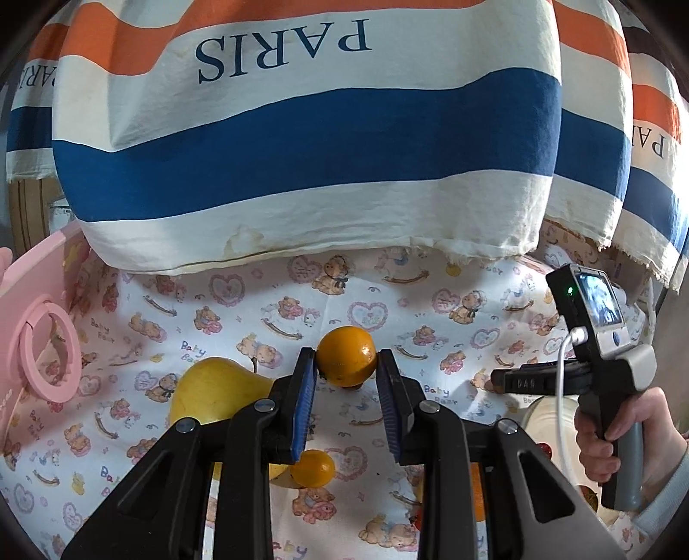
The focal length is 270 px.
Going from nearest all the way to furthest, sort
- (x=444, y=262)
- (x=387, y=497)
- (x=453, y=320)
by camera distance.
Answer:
(x=387, y=497), (x=444, y=262), (x=453, y=320)

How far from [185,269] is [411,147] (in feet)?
0.554

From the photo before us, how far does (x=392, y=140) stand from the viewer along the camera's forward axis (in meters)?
0.142

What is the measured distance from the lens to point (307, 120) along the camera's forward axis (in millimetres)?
138

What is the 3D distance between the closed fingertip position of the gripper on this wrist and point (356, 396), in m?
0.127

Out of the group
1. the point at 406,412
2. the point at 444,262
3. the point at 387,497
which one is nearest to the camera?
the point at 406,412

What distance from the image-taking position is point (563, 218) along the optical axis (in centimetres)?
16.4

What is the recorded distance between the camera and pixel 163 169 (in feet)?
0.470

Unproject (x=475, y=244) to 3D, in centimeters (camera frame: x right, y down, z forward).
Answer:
(7.0, -2.3, 12.6)

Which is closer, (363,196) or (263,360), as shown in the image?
(363,196)

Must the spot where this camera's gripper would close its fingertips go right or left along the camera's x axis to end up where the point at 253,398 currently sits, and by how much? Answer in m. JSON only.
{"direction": "left", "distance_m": 0.046}

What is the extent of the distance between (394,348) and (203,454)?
0.216 metres

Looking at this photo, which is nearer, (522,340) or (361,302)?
(361,302)

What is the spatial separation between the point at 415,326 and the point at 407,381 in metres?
0.154

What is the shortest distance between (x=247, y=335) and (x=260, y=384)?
0.124 meters

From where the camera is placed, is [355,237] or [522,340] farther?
[522,340]

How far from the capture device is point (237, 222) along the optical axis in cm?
15.7

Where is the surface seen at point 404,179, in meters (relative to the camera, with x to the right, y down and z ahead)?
(0.039, -0.068, 0.153)

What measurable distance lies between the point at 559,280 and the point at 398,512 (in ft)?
0.698

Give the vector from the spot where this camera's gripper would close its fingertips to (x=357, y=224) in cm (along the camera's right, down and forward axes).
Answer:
(1.0, -7.6, 3.7)

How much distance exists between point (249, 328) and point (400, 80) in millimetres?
244

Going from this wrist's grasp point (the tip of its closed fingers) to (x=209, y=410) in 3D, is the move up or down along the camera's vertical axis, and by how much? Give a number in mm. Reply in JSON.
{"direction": "down", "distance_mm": 26}

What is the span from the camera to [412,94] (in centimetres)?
13.0

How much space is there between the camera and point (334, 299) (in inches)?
9.23

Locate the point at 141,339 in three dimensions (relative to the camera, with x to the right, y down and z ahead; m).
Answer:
(-0.224, 0.057, 0.227)

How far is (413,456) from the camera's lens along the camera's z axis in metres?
0.066

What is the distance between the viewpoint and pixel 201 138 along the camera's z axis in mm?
141
